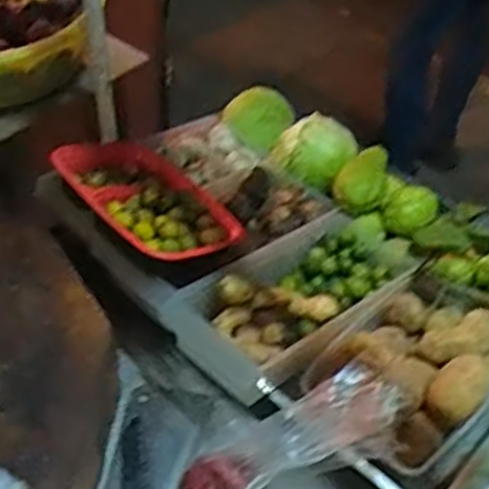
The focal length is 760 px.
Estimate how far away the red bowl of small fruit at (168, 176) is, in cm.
85.8
